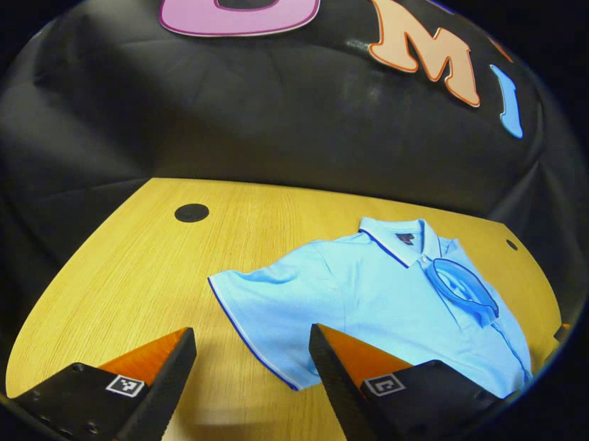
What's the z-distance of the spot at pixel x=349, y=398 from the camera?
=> The depth is 0.064 metres.
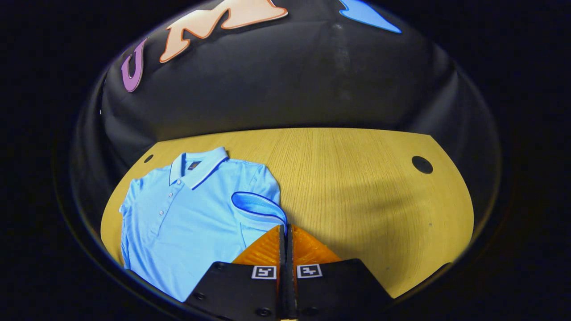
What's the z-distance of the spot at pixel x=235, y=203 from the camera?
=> The depth is 0.179 metres.
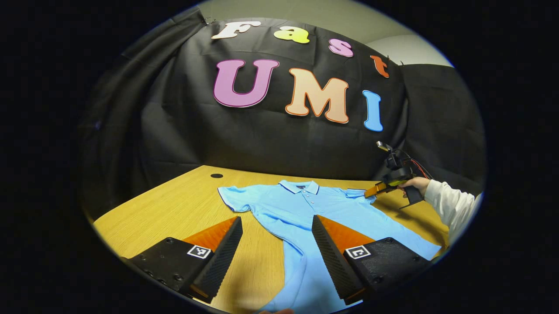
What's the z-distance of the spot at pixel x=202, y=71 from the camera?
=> The depth is 0.497 metres.
